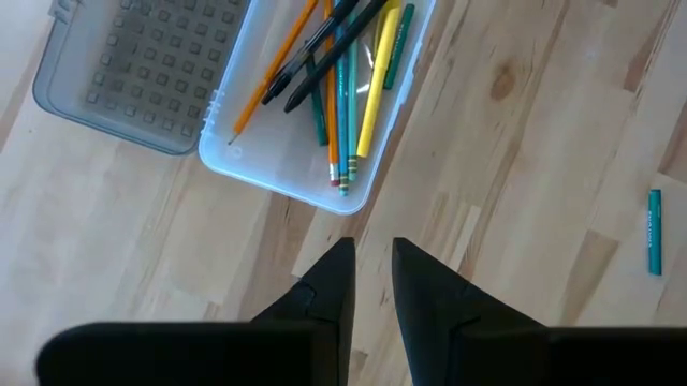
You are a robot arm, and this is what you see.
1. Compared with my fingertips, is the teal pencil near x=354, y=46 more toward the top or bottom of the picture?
Top
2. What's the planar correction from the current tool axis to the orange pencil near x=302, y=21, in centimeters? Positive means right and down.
(-5, -9)
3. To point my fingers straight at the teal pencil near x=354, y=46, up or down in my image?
up
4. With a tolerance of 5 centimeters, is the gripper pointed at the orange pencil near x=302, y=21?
No
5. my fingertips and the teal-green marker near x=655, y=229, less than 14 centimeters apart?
No
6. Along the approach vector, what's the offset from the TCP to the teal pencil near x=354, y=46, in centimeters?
22
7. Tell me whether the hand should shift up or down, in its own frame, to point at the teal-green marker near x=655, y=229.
down
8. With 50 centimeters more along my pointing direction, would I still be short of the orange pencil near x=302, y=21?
No
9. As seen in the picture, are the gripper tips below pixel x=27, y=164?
Yes
